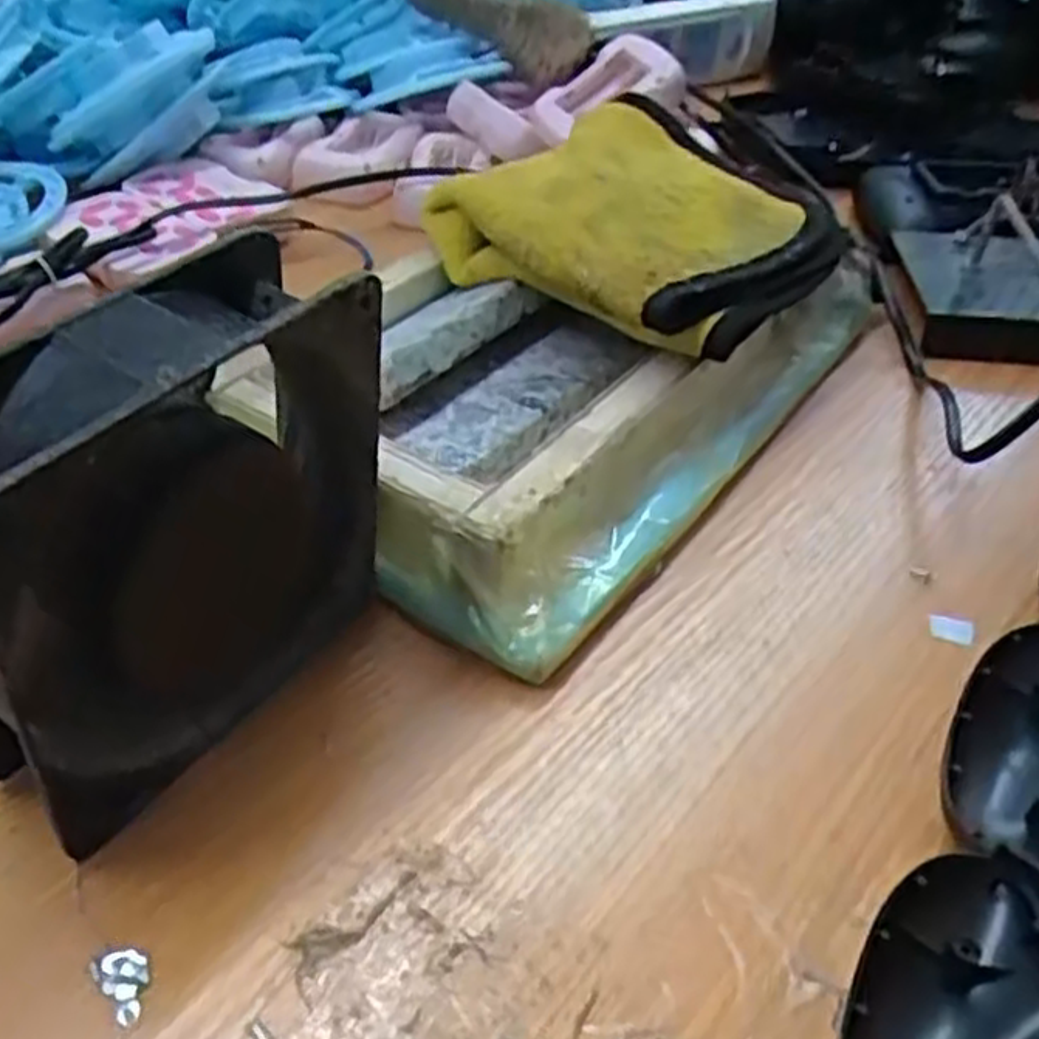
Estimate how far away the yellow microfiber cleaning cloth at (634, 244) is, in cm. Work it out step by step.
Edges: (446, 179), (812, 291)
Real size ≈ 15.5 cm
Size in pixels = √((812 − 446)² + (291 − 179)²) = 383 px
Focal length ≈ 1010 px
Depth = focal length × real size / size in pixels = 1010 × 15.5 / 383 = 40.9 cm
